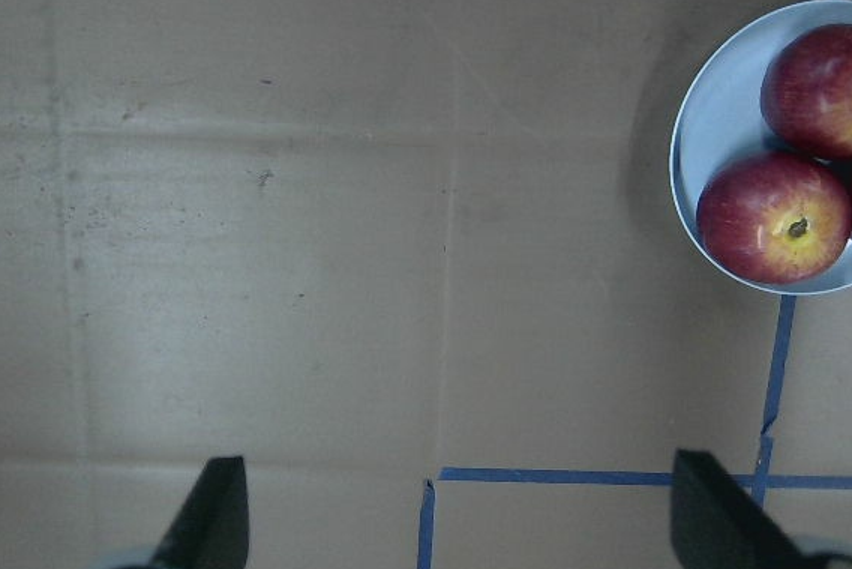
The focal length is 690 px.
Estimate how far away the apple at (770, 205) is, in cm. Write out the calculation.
True size ≈ 7.5 cm
Endpoints: (754, 157), (795, 281)
Apparent size = √((795 − 754)² + (281 − 157)²) = 131 px
Distance from the camera = focal length × true size / apparent size = 690 × 7.5 / 131 = 39.5 cm
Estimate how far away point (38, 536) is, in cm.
50.2
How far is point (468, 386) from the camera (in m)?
0.481
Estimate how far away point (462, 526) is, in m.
0.502
